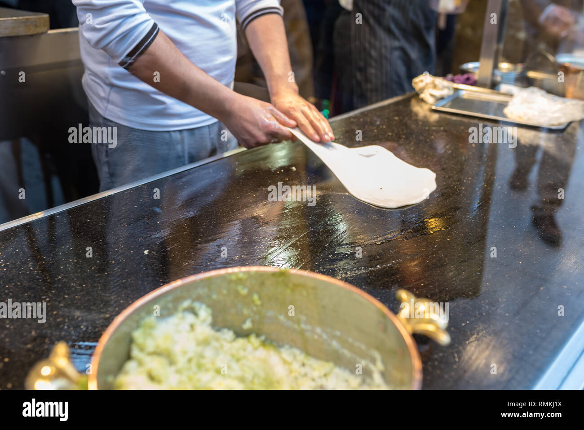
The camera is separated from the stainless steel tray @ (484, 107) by 1.777 m.
